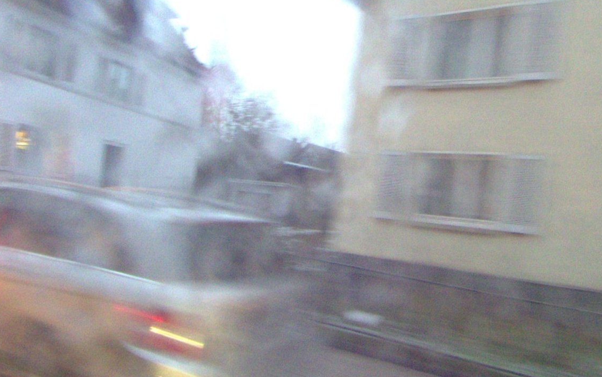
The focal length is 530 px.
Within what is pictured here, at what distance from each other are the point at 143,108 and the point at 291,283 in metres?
22.5

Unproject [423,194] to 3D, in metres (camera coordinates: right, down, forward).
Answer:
(2.38, 0.12, 10.01)

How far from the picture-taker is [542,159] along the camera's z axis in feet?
27.0

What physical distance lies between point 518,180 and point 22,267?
732 centimetres

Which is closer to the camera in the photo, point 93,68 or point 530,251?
point 530,251

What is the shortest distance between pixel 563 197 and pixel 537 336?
2.61 metres

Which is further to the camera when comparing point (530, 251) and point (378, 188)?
point (378, 188)

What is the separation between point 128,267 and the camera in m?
3.04

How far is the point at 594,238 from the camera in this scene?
7678 mm

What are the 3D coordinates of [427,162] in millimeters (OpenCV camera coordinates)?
(2445, -480, 10043)

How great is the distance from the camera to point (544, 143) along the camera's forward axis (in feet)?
27.1

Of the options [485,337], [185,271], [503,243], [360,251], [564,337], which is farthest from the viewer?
[360,251]

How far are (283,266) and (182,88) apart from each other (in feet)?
80.8

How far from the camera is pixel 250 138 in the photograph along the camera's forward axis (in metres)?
37.6

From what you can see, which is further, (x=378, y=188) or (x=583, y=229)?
(x=378, y=188)

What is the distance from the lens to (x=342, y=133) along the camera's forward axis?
10.6m

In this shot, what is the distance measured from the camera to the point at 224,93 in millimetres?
6985

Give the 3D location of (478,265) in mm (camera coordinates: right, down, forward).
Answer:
(3038, 1260, 8723)

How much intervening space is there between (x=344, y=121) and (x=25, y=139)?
1830cm

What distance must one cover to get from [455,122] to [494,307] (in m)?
3.33

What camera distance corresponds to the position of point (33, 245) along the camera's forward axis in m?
3.51

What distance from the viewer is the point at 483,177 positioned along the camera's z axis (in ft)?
30.7

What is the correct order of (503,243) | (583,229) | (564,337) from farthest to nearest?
(503,243), (583,229), (564,337)
